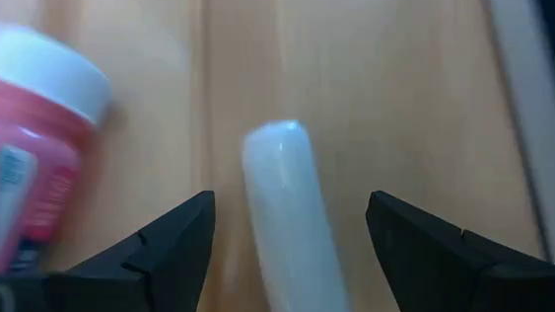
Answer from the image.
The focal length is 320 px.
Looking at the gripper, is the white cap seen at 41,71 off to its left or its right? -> left
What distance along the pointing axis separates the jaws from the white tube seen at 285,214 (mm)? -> 6
